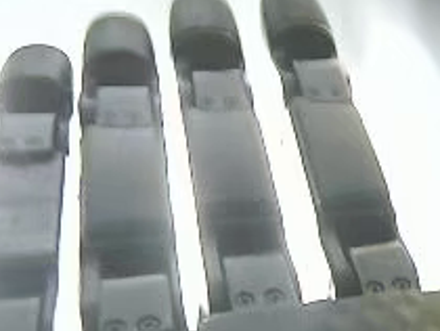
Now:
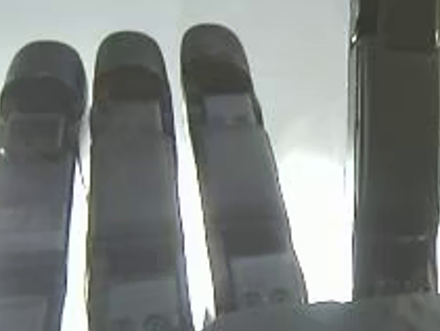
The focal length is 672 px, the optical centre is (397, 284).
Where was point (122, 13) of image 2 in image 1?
out of view
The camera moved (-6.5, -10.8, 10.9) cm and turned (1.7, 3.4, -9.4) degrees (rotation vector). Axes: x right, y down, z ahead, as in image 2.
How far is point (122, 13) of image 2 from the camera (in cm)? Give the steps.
In image 1: out of view, so can't triangulate
Depth ≈ 26.0 cm
